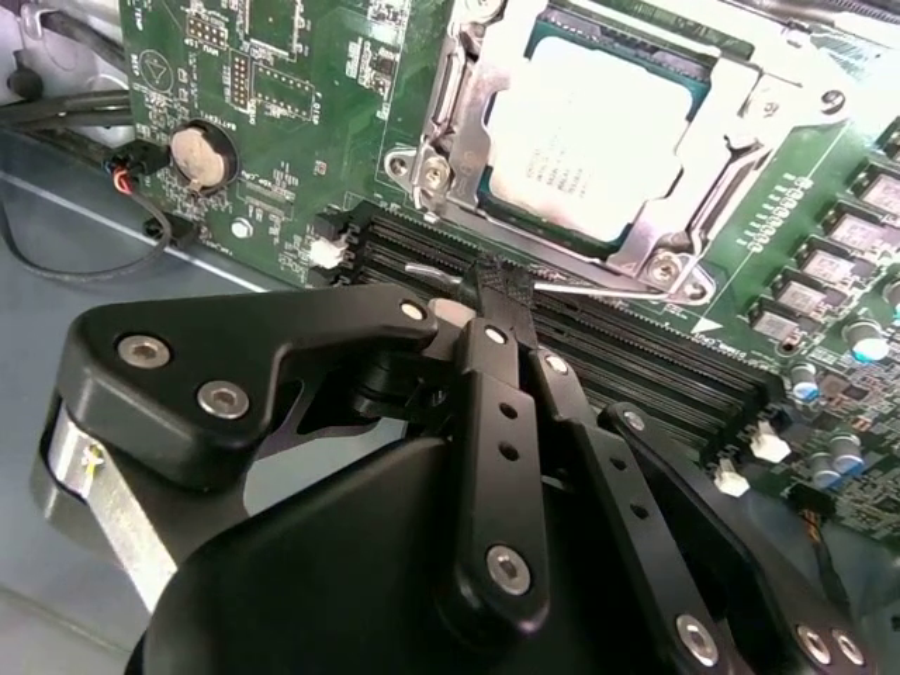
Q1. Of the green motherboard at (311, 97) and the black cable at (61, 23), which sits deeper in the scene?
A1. It's the black cable.

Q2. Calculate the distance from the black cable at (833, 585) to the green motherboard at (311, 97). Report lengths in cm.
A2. Straight line: 21.4 cm.

